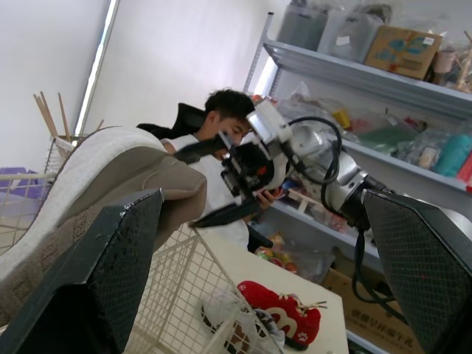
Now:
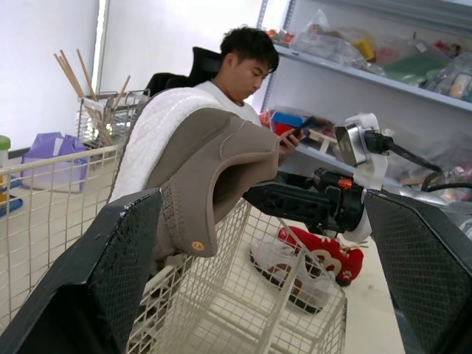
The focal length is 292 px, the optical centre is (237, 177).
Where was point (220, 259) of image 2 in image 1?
[159, 308]
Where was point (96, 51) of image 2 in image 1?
[85, 98]
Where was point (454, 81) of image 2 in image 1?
[422, 153]
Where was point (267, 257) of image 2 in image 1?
[217, 313]
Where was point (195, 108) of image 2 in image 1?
[131, 146]
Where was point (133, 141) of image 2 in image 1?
[65, 170]
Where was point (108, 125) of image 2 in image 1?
hidden
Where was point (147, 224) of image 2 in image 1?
on the gripper
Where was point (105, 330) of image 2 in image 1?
on the gripper
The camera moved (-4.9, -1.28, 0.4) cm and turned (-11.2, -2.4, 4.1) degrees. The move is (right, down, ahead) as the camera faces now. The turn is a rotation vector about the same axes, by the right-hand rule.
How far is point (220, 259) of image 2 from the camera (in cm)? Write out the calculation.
Match in image 1: (159, 308)
Lens distortion: small
Without the rotation = (159, 308) rotated by (11.2, 2.4, -4.1) degrees = (183, 248)
Disparity in x = 183 - 220 = -37 px
Pixels from centre = 183 - 237 = -54 px
Depth = (focal length * move right - pixels from centre * move ahead) / disparity = (292 * (-4.9) - (-54) * 0.4) / (-37) = (-1430.8 - (-21.6)) / (-37) = -1409.2 / (-37) = 38.1 cm
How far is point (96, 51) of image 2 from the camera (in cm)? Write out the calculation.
Match in image 1: (85, 98)
Lens distortion: small
Without the rotation = (85, 98) rotated by (11.2, 2.4, -4.1) degrees = (82, 47)
Disparity in x = 82 - 96 = -14 px
Pixels from centre = 82 - 237 = -155 px
Depth = (focal length * move right - pixels from centre * move ahead) / disparity = (292 * (-4.9) - (-155) * 0.4) / (-14) = (-1430.8 - (-62)) / (-14) = -1368.8 / (-14) = 97.8 cm
